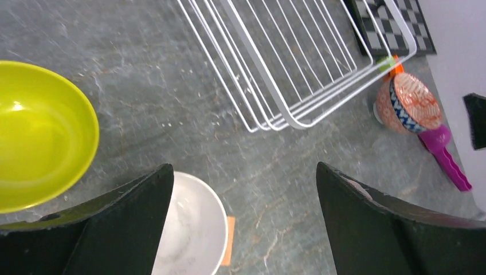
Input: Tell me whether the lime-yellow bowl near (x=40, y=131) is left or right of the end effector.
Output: Left
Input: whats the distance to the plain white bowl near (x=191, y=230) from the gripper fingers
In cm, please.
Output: ~14.4 cm
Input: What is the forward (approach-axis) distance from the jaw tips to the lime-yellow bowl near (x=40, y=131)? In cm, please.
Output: ~6.6 cm
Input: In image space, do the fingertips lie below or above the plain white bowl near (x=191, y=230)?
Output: Above
